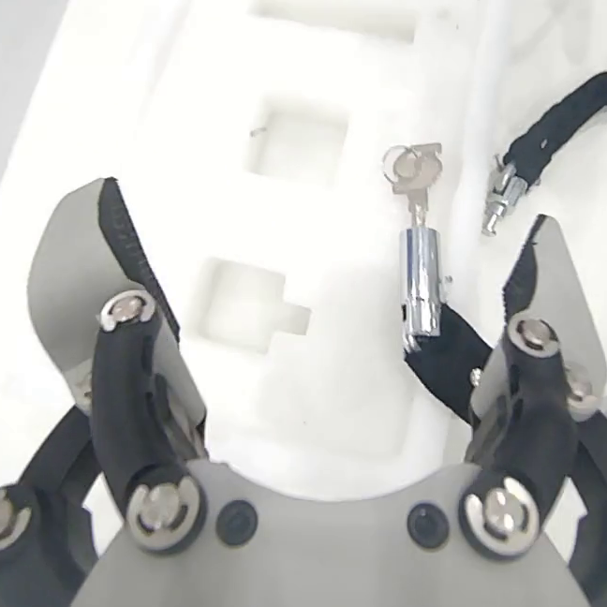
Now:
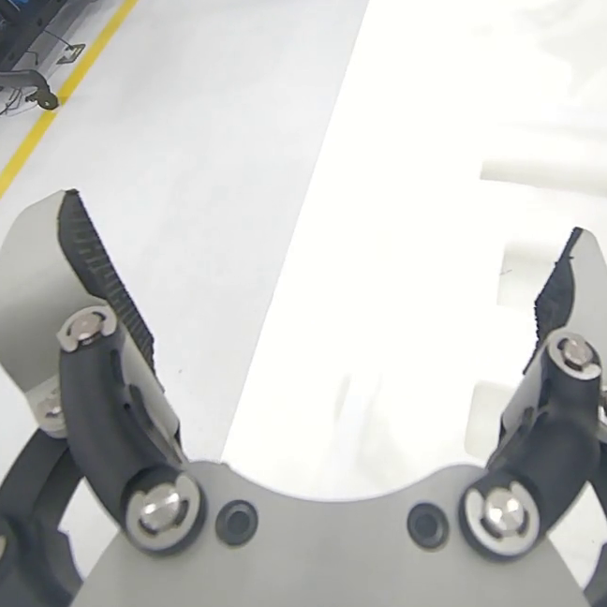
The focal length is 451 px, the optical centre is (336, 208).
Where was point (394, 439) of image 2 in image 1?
hidden
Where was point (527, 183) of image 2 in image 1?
[306, 21]
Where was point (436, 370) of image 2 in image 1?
[164, 246]
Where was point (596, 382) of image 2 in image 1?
on the gripper
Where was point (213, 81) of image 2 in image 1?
out of view
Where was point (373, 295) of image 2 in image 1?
[102, 161]
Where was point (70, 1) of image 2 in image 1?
out of view
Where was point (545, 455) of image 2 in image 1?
on the gripper
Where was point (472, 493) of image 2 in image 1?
on the gripper
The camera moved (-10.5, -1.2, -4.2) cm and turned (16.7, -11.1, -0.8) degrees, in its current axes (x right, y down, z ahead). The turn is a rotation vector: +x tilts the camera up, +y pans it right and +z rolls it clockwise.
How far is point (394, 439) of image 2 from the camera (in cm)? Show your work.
Match in image 1: hidden, so can't triangulate
Depth ≈ 25.3 cm
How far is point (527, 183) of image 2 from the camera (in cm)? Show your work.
Match in image 1: (306, 21)
Lens distortion: small
Corrected for the turn = (306, 21) rotated by (-16.7, 11.1, 0.8) degrees = (395, 162)
Parallax in x = 395 - 527 = -132 px
Pixels from centre = 395 - 336 = 59 px
Depth = (focal length · move right - pixels from centre · move ahead) / parallax = (451 · (-10.5) - 59 · (-4.2)) / (-132) = (-4735.5 - (-247.8)) / (-132) = -4487.7 / (-132) = 34.0 cm
